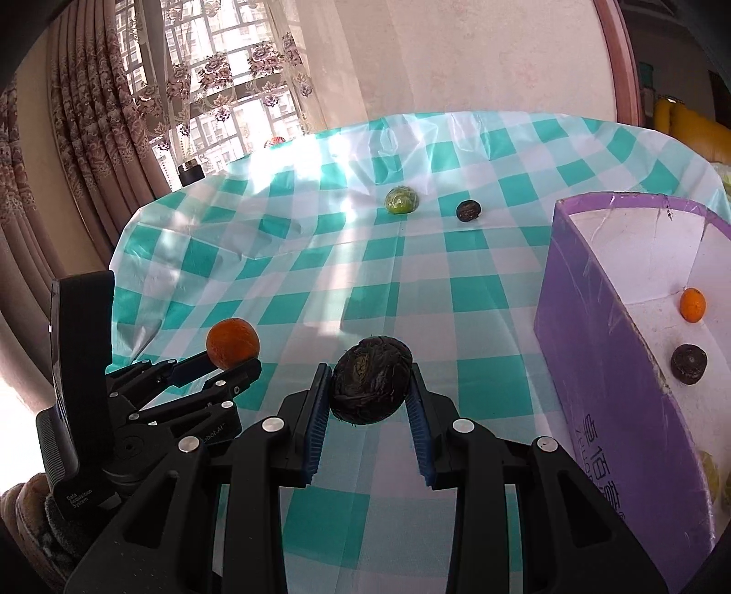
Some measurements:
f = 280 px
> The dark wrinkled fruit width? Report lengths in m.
about 0.032m
